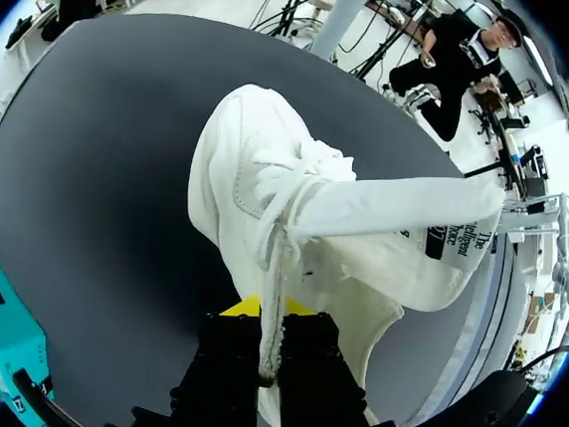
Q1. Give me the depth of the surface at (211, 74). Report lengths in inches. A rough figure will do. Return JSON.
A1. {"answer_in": 10}

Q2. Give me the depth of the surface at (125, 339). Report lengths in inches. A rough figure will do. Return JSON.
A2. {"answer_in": 7}

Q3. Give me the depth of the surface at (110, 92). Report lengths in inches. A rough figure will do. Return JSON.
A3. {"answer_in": 8}

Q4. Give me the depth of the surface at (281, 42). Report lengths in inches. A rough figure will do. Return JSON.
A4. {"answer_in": 12}

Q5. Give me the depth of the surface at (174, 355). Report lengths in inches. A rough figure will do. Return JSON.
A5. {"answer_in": 8}

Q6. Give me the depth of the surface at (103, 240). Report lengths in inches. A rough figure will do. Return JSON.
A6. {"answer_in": 8}

